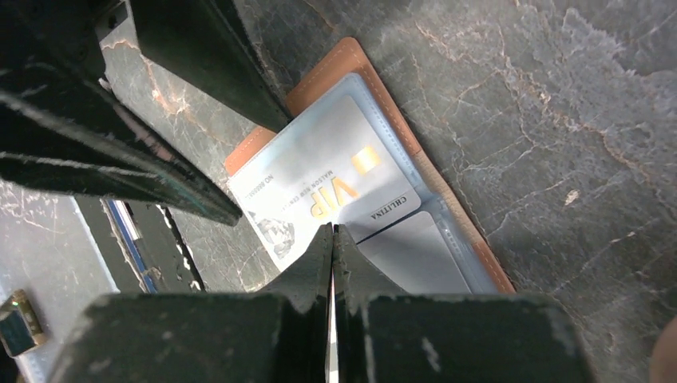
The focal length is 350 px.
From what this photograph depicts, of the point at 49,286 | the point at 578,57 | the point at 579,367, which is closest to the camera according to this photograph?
the point at 579,367

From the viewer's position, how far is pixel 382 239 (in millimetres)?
144

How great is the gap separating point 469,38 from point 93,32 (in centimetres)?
14.1

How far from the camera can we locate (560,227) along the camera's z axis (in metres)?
0.12

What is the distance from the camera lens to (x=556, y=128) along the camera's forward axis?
4.58 inches

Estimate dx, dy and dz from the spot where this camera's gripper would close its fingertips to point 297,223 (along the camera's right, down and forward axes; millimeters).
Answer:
(-18, -2, 19)

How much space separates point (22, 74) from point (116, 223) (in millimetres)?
238

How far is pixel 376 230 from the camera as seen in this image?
0.14 m

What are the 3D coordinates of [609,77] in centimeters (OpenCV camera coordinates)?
(8.5, -3.6, 10.6)

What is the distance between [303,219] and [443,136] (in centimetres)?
7.3

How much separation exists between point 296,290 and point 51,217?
393 mm

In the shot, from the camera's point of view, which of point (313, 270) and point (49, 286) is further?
point (49, 286)

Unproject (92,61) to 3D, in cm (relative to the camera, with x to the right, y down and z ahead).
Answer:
(-9.8, -5.3, 13.7)

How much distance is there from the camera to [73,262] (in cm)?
35.0

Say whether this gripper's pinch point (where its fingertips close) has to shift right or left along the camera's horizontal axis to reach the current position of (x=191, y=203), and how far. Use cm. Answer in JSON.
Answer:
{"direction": "left", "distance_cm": 5.2}

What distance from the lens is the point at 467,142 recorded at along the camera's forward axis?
13.2cm

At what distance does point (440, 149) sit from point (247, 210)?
102mm

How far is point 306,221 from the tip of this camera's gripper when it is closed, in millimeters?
21

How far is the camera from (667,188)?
105 millimetres

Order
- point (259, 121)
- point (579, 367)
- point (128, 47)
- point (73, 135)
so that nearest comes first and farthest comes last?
1. point (579, 367)
2. point (73, 135)
3. point (259, 121)
4. point (128, 47)

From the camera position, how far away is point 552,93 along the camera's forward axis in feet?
0.38

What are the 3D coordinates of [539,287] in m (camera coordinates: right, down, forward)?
(0.077, 0.036, 0.131)

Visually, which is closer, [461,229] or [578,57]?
[578,57]

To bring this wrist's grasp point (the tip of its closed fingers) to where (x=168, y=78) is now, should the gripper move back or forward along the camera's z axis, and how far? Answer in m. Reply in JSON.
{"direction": "forward", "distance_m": 0.064}

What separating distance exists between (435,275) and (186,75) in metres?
0.14

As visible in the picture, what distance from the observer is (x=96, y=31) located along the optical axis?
0.14 meters

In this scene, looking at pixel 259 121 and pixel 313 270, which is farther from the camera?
pixel 259 121
